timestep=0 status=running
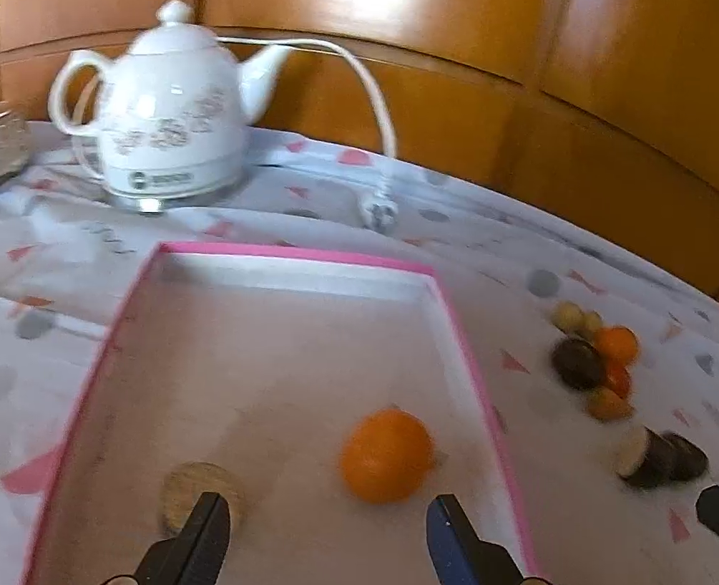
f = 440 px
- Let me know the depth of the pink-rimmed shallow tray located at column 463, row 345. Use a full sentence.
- Seen from the camera, the pink-rimmed shallow tray located at column 463, row 345 lies at a depth of 23.7cm.
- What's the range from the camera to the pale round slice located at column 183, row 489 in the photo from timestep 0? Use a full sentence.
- The depth of the pale round slice located at column 183, row 489 in the photo from timestep 0 is 14.1cm.
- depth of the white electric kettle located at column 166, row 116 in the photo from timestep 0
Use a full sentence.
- The white electric kettle located at column 166, row 116 in the photo from timestep 0 has a depth from the camera of 32.6cm.
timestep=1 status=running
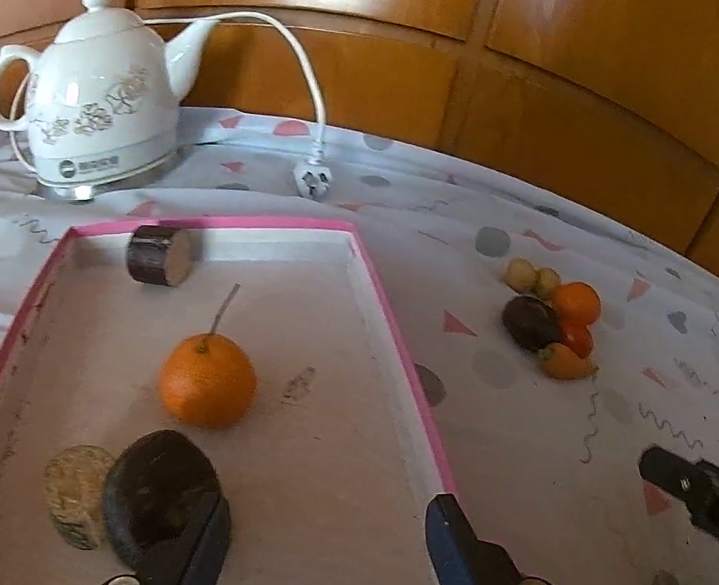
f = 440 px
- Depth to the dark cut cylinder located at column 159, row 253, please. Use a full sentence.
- Judging by eye, the dark cut cylinder located at column 159, row 253 is 22.5cm from the camera.
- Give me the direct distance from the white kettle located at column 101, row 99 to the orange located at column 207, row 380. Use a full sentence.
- The orange located at column 207, row 380 lies at a distance from the white kettle located at column 101, row 99 of about 28.0cm.
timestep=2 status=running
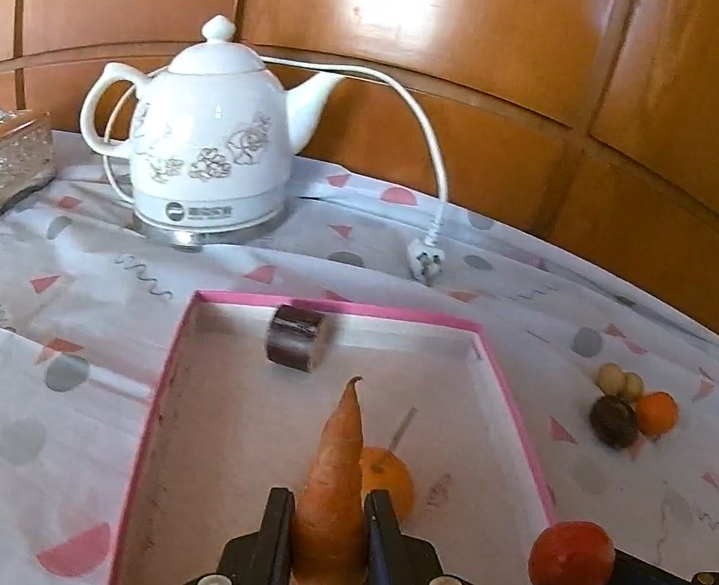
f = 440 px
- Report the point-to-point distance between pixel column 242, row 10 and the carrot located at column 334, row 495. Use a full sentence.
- The distance of pixel column 242, row 10 from the carrot located at column 334, row 495 is about 50.8cm.
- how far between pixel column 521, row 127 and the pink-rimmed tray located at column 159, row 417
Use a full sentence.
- The real-world distance between pixel column 521, row 127 and the pink-rimmed tray located at column 159, row 417 is approximately 44.1cm.
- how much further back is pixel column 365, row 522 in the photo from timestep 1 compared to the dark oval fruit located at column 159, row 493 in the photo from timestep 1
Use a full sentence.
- The extra depth of pixel column 365, row 522 in the photo from timestep 1 over the dark oval fruit located at column 159, row 493 in the photo from timestep 1 is 3.8cm.
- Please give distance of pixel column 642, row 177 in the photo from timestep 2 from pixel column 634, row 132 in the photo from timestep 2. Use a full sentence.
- From pixel column 642, row 177 in the photo from timestep 2 to pixel column 634, row 132 in the photo from timestep 2 it is 5.5cm.
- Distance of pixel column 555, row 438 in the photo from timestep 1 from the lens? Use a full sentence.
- The range from the camera to pixel column 555, row 438 in the photo from timestep 1 is 21.9cm.
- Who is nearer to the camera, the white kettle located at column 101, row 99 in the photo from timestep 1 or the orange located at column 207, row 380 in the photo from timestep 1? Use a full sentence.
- Looking at the white kettle located at column 101, row 99 in the photo from timestep 1 and the orange located at column 207, row 380 in the photo from timestep 1, what sits nearer the lens is the orange.
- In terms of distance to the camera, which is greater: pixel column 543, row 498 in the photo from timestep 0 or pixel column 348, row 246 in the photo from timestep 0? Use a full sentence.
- Of pixel column 543, row 498 in the photo from timestep 0 and pixel column 348, row 246 in the photo from timestep 0, the one with the larger depth is pixel column 348, row 246 in the photo from timestep 0.
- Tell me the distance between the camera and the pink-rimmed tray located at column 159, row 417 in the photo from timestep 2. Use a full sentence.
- The camera sees the pink-rimmed tray located at column 159, row 417 in the photo from timestep 2 at a depth of 18.5cm.
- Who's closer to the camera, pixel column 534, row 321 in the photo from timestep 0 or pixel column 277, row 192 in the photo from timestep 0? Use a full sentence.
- Pixel column 534, row 321 in the photo from timestep 0 and pixel column 277, row 192 in the photo from timestep 0 differ in depth, and the closer of them is pixel column 534, row 321 in the photo from timestep 0.
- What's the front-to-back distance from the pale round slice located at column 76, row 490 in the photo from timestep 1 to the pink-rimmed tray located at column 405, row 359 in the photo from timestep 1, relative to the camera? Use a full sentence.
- The distance from the camera to the pink-rimmed tray located at column 405, row 359 in the photo from timestep 1 exceeds that to the pale round slice located at column 76, row 490 in the photo from timestep 1 by 7.9cm.
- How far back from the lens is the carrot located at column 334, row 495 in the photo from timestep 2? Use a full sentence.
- In camera coordinates, the carrot located at column 334, row 495 in the photo from timestep 2 has a depth of 9.6cm.
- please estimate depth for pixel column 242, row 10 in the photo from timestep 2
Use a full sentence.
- Pixel column 242, row 10 in the photo from timestep 2 sits 41.5cm from the camera.
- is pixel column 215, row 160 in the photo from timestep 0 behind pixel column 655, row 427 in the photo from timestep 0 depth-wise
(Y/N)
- Y
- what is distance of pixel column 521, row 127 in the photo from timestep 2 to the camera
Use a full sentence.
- Looking through the camera, pixel column 521, row 127 in the photo from timestep 2 is about 43.5cm away.
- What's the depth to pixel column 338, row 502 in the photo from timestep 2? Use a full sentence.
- Seen from the camera, pixel column 338, row 502 in the photo from timestep 2 lies at a depth of 9.6cm.
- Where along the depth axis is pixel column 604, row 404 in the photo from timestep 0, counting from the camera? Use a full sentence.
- Seen from the camera, pixel column 604, row 404 in the photo from timestep 0 lies at a depth of 26.1cm.
